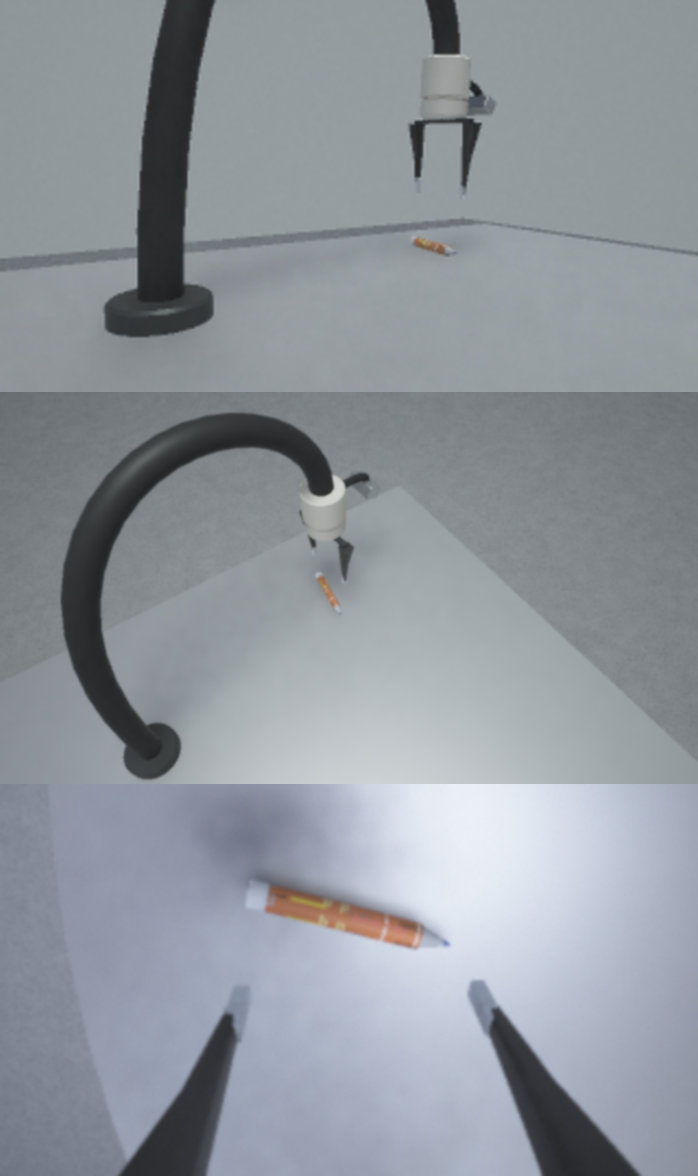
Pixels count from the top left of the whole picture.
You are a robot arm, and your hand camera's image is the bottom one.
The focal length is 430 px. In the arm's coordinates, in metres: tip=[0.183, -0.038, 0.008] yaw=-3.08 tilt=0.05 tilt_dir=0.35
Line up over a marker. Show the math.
Marker: pixel (341, 916)
Going straight down, the gripper lands at: (357, 900)
Error right in the picture ≈ -0.009 m
Error up in the picture ≈ -0.002 m
Picture right, in the arm's axes = (cos(yaw), sin(yaw)) = (cos(-3.08), sin(-3.08)) = (-0.998, -0.062)
Picture up, in the arm's axes = (-sin(yaw), cos(yaw)) = (0.062, -0.998)
Move = error right × picture right + error up × picture up = -0.009 × (-0.998, -0.062) + (-0.002) × (0.062, -0.998) = (0.009, 0.003) m
New position = tip + move = (0.183, -0.038) + (0.009, 0.003) = (0.192, -0.035) m
Length of the move = √(0.009² + 0.003²) = 0.009 m
Lined up before moving (within 0.02 m)? 0.009 < 0.02, so yes
